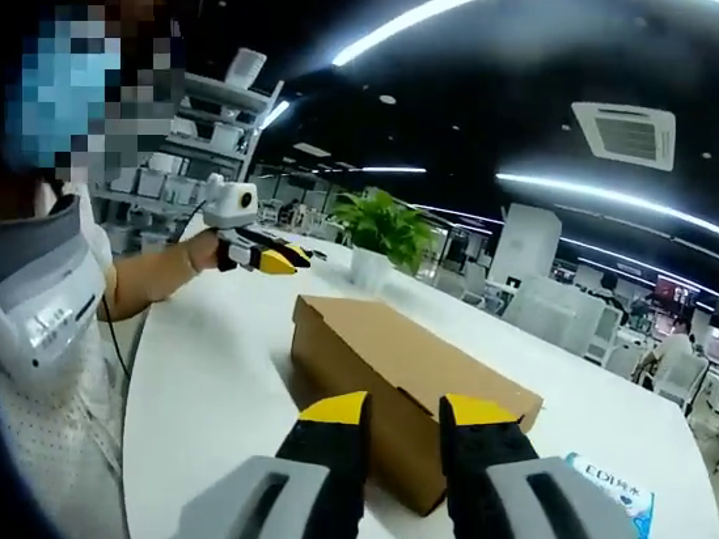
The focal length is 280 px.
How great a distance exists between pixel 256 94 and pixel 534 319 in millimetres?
2612

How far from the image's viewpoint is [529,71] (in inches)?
58.88

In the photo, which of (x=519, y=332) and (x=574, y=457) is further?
(x=519, y=332)

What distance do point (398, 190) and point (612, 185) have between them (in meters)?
3.942

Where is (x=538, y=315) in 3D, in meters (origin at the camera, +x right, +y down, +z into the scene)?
(0.823, 0.219, 1.063)

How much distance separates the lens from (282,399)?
0.272 m

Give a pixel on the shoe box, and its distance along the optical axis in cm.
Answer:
(393, 372), 22.0 cm

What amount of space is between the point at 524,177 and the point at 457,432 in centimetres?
437.1

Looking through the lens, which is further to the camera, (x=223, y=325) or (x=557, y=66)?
(x=557, y=66)

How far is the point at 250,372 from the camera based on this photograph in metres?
0.301

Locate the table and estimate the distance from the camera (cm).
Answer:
(203, 398), 22.4 cm

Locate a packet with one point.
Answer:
(609,487)

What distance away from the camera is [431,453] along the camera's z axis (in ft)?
0.525

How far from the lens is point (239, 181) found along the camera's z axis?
215.0 centimetres

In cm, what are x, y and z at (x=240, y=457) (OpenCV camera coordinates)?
(-10.6, 15.5, 17.4)

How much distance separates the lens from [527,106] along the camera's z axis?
1.979 m

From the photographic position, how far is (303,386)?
309 millimetres

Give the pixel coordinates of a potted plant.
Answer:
[380, 234]

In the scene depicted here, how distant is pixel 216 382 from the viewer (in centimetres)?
25.6

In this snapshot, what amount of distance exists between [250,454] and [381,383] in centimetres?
13.4

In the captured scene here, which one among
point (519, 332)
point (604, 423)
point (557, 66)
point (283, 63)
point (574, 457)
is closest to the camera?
point (574, 457)
